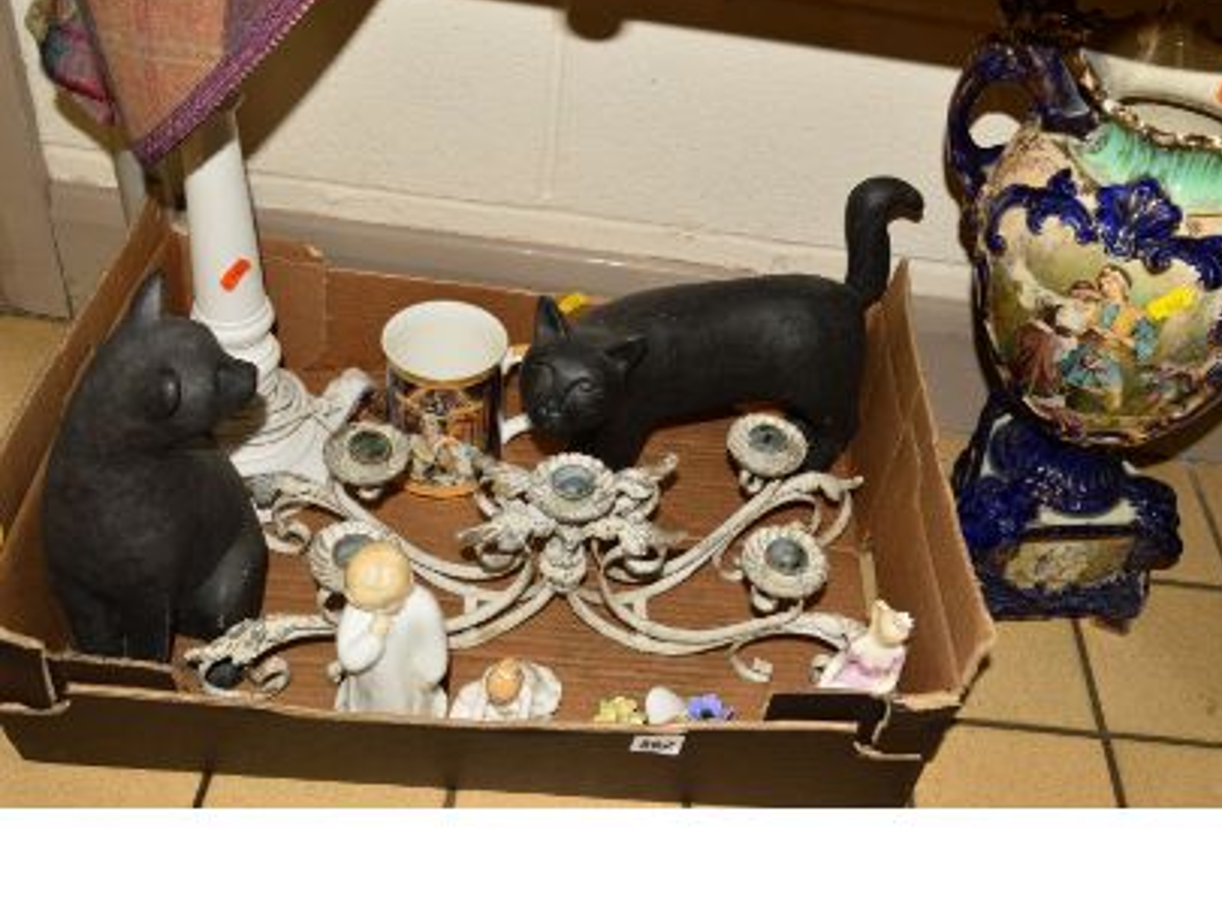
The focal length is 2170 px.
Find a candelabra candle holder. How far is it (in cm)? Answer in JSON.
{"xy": [580, 553], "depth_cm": 115.7}
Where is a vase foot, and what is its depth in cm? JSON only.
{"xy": [1060, 523], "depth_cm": 128.4}
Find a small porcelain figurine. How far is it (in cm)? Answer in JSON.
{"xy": [390, 637], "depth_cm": 108.1}
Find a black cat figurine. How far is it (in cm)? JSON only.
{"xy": [152, 493], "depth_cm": 108.9}
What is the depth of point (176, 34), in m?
0.989
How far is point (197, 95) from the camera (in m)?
0.998
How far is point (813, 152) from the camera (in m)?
1.360
